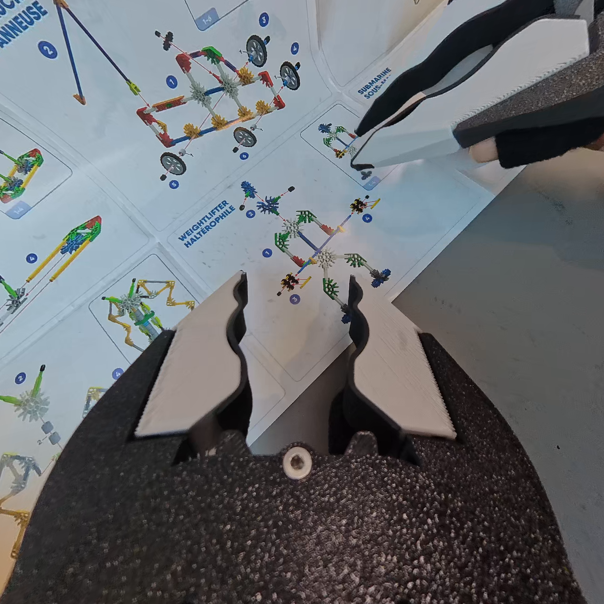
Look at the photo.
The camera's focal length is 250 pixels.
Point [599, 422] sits 14.2cm from the camera.
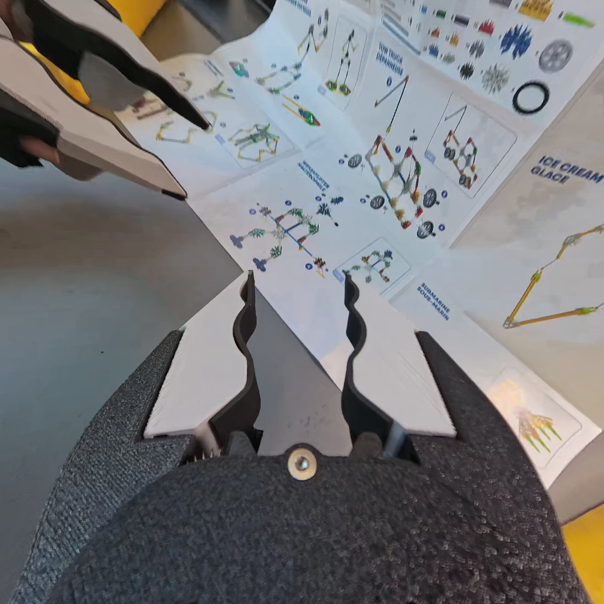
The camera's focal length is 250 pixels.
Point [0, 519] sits 14.1cm from the camera.
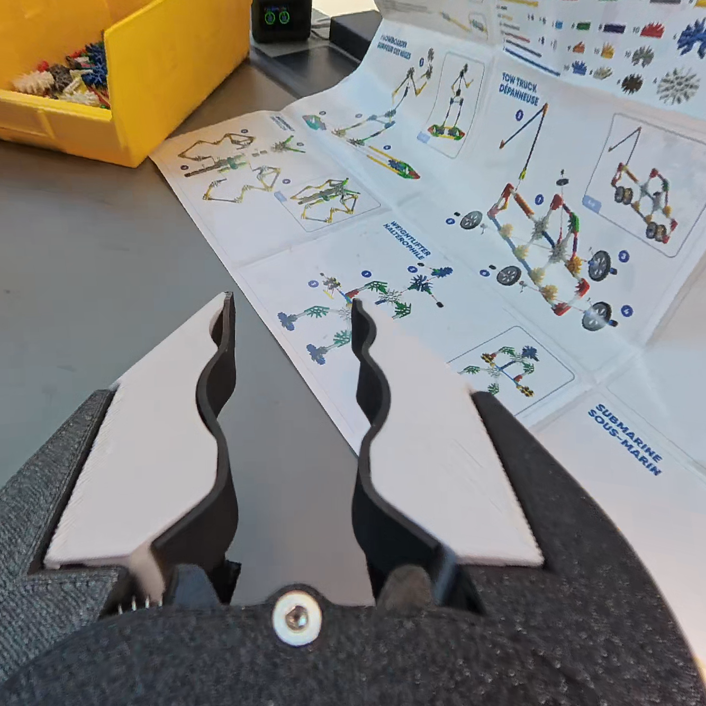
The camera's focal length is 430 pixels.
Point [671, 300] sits 24.4cm from the camera.
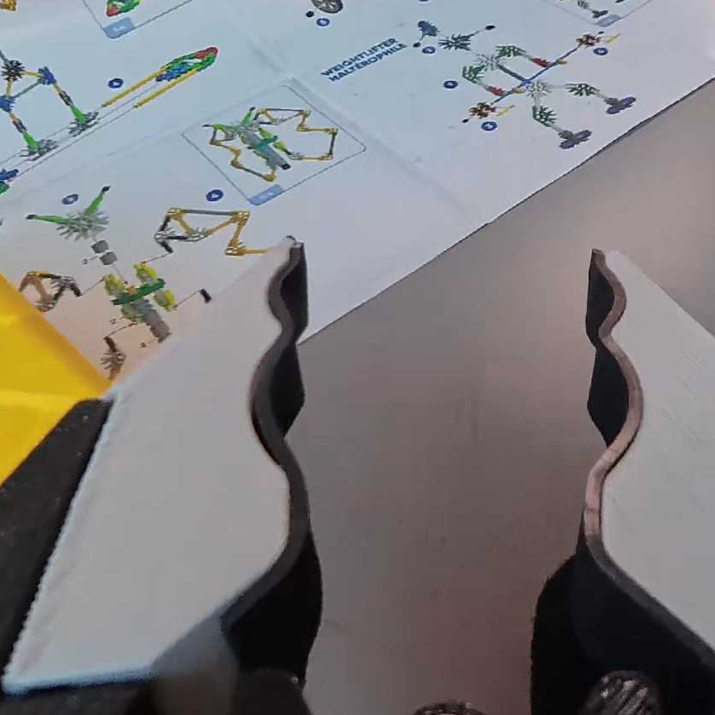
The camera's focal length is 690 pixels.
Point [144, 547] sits 7.8cm from the camera.
